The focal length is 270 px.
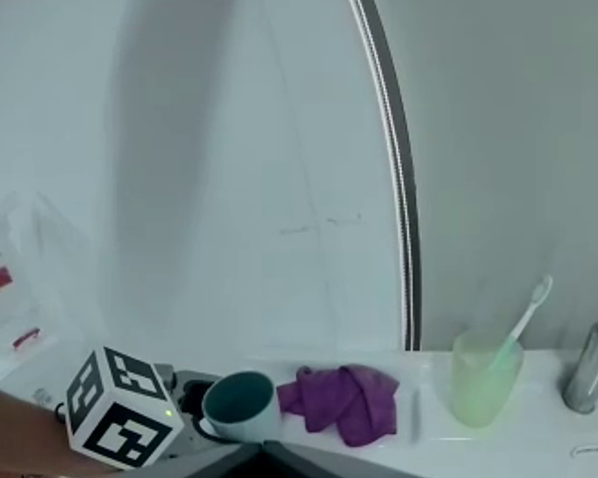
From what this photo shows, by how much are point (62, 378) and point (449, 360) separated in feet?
3.415

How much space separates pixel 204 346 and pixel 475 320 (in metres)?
0.544

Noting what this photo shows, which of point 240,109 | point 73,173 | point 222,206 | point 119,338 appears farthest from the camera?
point 119,338

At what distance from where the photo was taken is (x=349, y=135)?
13.07 inches

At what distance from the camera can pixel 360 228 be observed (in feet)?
1.161

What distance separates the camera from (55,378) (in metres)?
0.583

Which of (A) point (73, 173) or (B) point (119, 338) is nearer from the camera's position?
(A) point (73, 173)

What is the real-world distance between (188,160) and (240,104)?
0.123 m

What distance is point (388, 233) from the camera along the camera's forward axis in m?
0.343

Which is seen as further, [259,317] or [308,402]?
[259,317]

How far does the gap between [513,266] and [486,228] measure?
0.274ft

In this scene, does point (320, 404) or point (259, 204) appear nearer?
point (320, 404)

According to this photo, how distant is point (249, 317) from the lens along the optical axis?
456mm

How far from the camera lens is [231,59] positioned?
0.355m

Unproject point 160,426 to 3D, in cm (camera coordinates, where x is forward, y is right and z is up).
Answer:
(14.8, -9.7, -13.0)

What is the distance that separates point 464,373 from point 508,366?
4.9 cm

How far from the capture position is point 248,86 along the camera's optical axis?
14.10 inches

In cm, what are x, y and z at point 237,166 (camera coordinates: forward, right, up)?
(39.4, -8.6, 10.6)

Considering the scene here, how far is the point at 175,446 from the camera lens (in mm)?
173

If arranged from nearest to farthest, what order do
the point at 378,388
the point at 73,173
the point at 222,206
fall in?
1. the point at 378,388
2. the point at 222,206
3. the point at 73,173

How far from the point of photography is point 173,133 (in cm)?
41.7

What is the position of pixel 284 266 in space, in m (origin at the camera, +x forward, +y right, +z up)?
(0.406, -0.021, -0.040)

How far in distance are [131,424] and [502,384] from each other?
0.355m
